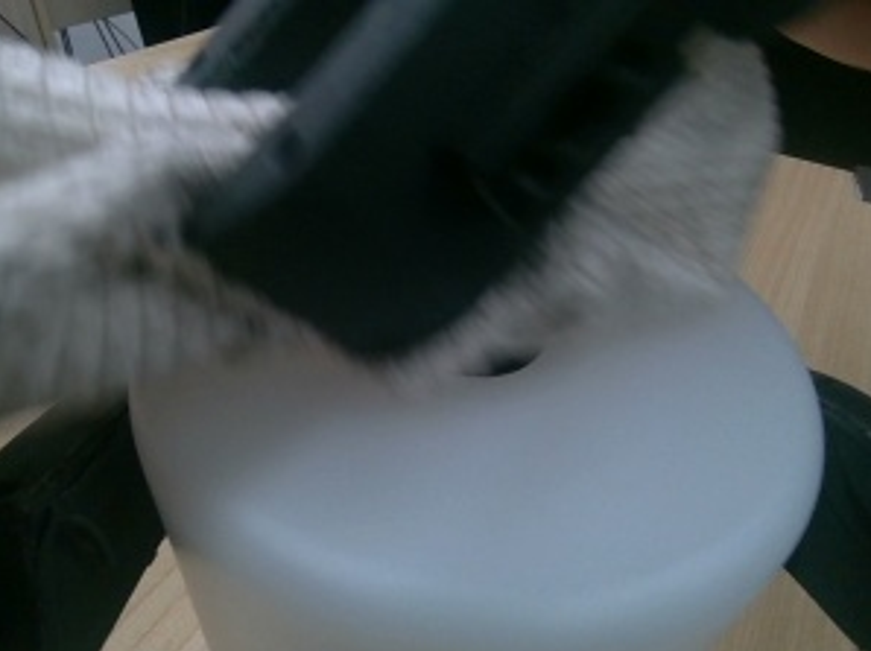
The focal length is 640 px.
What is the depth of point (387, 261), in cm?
5.7
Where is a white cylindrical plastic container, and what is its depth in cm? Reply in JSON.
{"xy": [498, 538], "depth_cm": 5.0}
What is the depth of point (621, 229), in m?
0.071
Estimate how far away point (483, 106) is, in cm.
5.2
